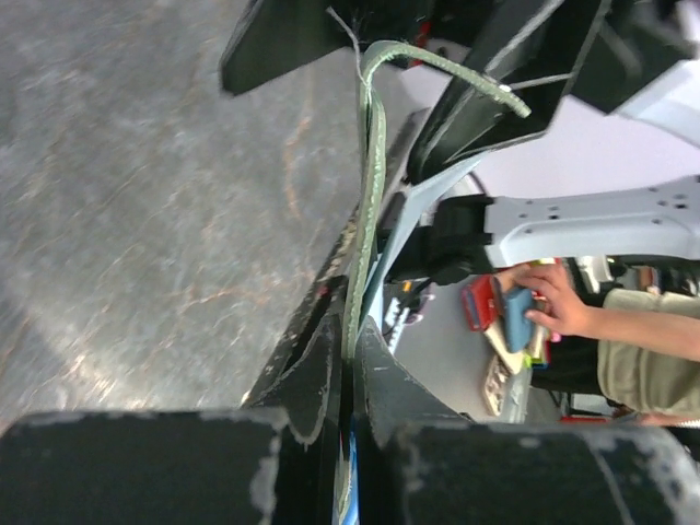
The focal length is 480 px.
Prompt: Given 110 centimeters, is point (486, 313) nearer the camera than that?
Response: yes

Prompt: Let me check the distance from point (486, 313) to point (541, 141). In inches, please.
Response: 11.5 inches

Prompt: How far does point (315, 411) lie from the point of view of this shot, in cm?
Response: 7.5 centimeters

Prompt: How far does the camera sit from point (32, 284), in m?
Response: 0.290 meters

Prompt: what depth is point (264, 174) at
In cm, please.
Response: 45.9 centimeters

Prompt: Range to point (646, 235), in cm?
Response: 41.9 centimeters

